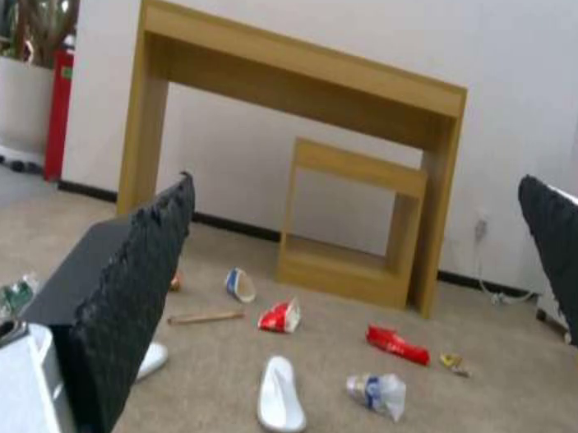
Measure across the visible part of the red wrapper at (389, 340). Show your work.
Physical size ≈ 21.2 cm
Edges: (367, 332), (430, 356)
Apparent size = sqrt((430 - 367)^2 + (356 - 332)^2) = 67 px
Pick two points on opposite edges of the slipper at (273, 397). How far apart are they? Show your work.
Physical size ≈ 9.4 cm
Edges: (257, 402), (296, 392)
Apparent size = sqrt((296 - 257)^2 + (402 - 392)^2) = 40 px
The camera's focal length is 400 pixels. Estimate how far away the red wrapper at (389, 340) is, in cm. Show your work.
Depth = focal length * physical size / apparent size = 400 * 21.2 / 67 = 126.6 cm
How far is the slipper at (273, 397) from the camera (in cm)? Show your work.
Depth = focal length * physical size / apparent size = 400 * 9.4 / 40 = 94.0 cm
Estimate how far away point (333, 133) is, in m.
2.26
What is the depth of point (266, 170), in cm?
222.9
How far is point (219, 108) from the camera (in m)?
2.19
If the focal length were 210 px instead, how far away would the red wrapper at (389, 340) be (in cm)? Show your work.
Depth = focal length * physical size / apparent size = 210 * 21.2 / 67 = 66.4 cm
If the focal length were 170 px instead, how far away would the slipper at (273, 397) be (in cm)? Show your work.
Depth = focal length * physical size / apparent size = 170 * 9.4 / 40 = 40.0 cm
